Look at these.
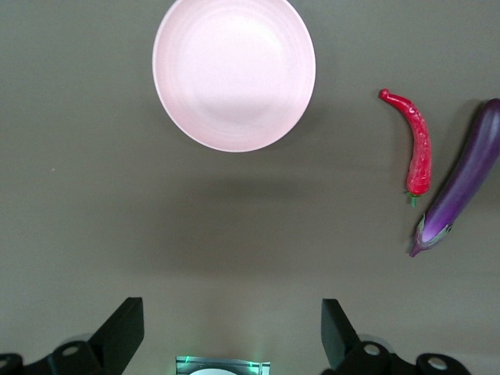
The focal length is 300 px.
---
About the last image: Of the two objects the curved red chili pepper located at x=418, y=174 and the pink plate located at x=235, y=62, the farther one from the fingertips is the curved red chili pepper.
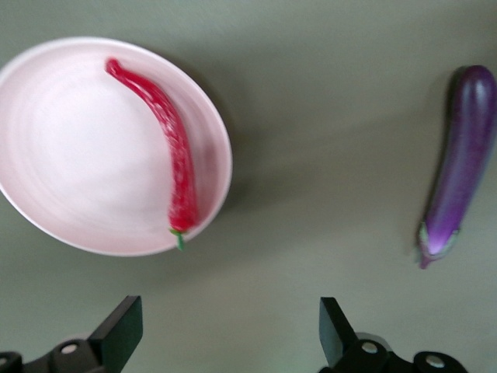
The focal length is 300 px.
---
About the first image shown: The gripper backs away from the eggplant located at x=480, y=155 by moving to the left.
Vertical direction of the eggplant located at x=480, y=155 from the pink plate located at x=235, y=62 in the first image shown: down
